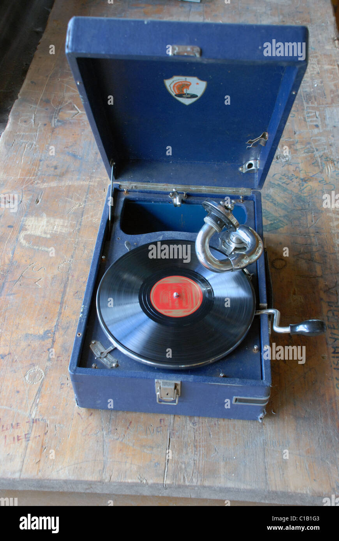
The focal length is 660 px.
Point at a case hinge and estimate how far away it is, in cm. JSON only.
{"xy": [184, 188], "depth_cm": 121.6}
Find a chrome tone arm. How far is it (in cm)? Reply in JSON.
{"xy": [233, 239], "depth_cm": 105.7}
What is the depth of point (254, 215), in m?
1.195
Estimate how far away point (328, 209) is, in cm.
136.2
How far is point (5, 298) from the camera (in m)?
1.207
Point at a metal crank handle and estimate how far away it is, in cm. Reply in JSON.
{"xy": [298, 327], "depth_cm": 101.3}
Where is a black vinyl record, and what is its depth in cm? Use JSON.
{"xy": [173, 306], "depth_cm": 106.9}
